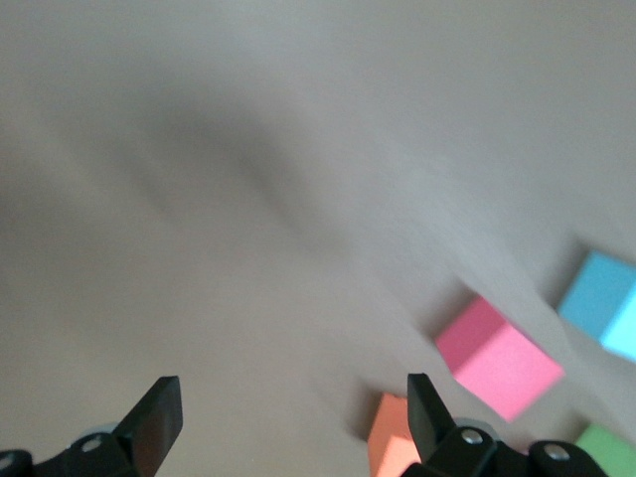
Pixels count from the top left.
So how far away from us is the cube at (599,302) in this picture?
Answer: 29.8 cm
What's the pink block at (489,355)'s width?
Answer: 5.9 cm
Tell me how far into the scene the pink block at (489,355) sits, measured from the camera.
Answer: 29.2 cm
